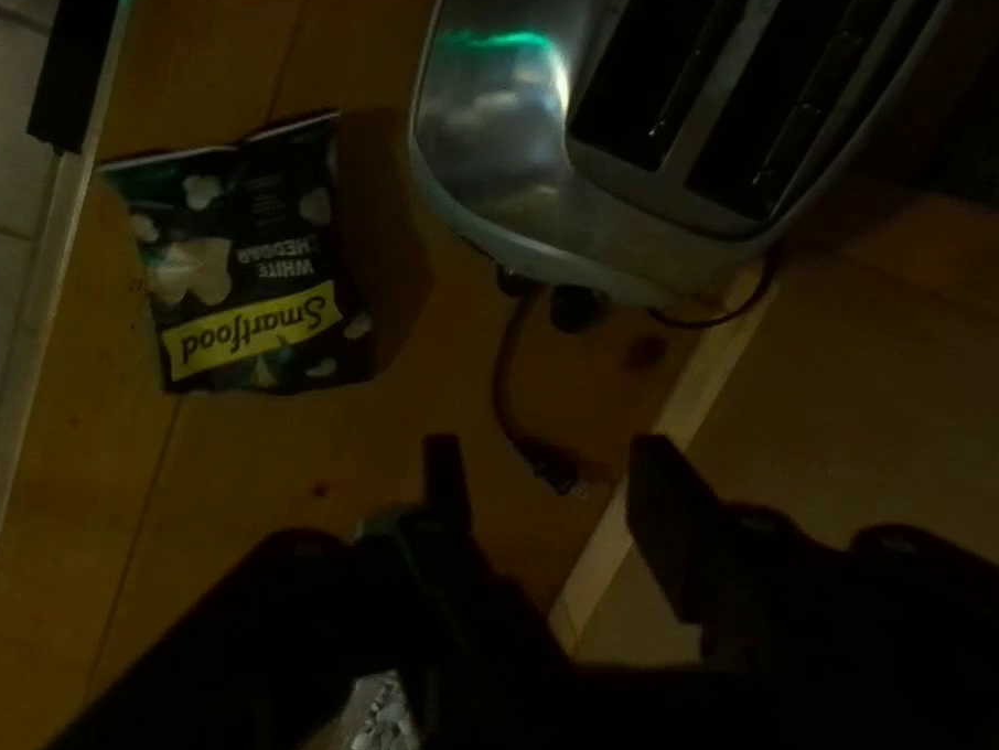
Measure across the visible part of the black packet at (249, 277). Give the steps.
Physical size ≈ 13.8 cm
Edge pixels: (220, 147), (276, 393)
Size in pixels = √((276 - 220)² + (393 - 147)²) = 252 px
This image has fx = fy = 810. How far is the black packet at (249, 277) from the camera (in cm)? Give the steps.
Distance = focal length × physical size / size in pixels = 810 × 13.8 / 252 = 44.4 cm
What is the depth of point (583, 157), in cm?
29.1
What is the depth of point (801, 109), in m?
0.303
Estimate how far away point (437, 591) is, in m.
0.101
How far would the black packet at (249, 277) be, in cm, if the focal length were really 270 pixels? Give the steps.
Distance = focal length × physical size / size in pixels = 270 × 13.8 / 252 = 14.8 cm
